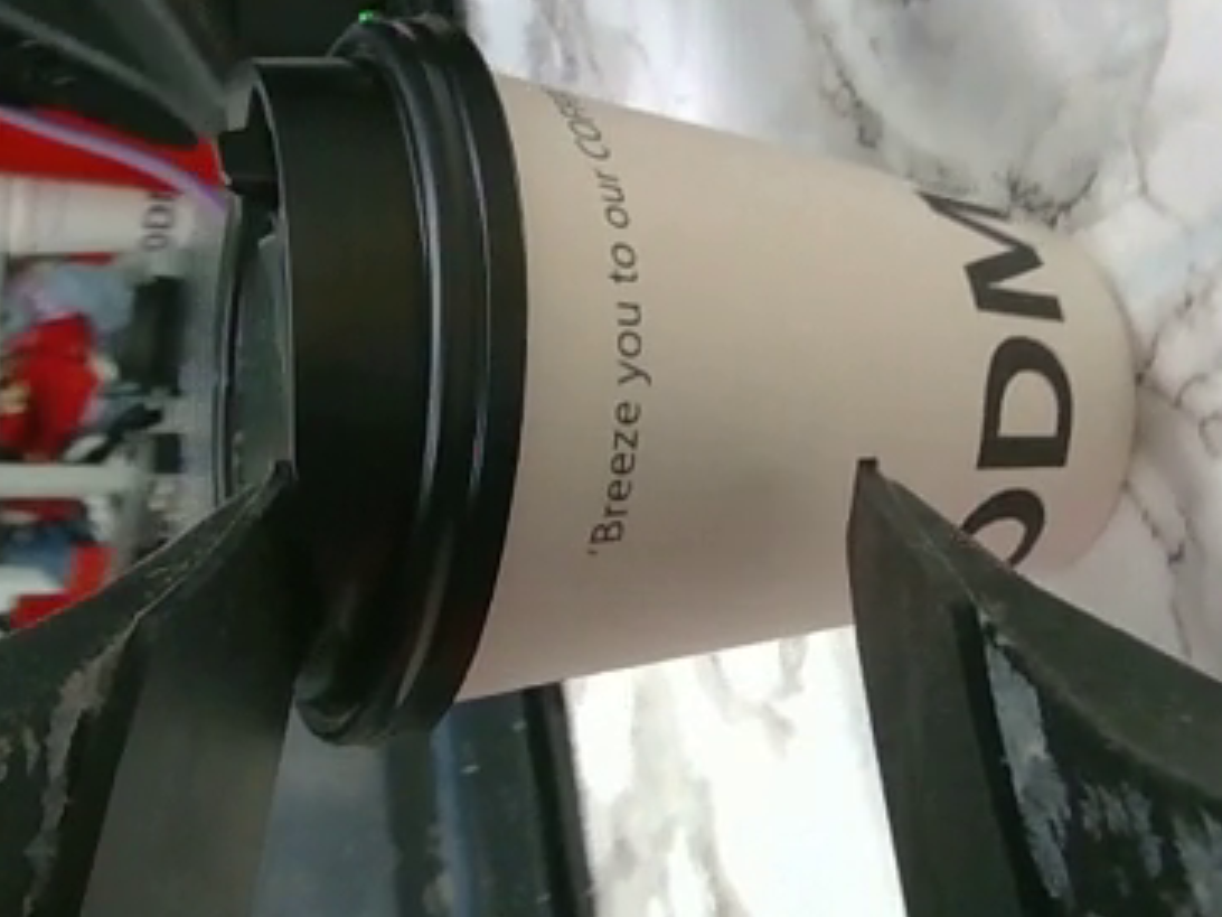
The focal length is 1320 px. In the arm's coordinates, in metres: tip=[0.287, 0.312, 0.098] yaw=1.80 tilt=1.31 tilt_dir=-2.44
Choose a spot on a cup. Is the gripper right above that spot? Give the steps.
Cup: at (585, 351)
Going straight down, the gripper lands at: (583, 514)
Gap right in the picture ≈ 0.010 m
Gap up in the picture ≈ 0.017 m
Picture right, in the arm's axes = (cos(yaw), sin(yaw)) = (cos(1.80), sin(1.80)) = (-0.227, 0.974)
Picture up, in the arm's axes = (-sin(yaw), cos(yaw)) = (-0.974, -0.227)
Move = gap right × picture right + gap up × picture up = 0.010 × (-0.227, 0.974) + 0.017 × (-0.974, -0.227) = (-0.019, 0.006) m
Goal = tip + move = (0.287, 0.312) + (-0.019, 0.006) = (0.268, 0.318) m
Length of the move = √((-0.019)² + 0.006²) = 0.01992 m
Lined up (within 0.02 m)? 0.01992 < 0.02, so yes
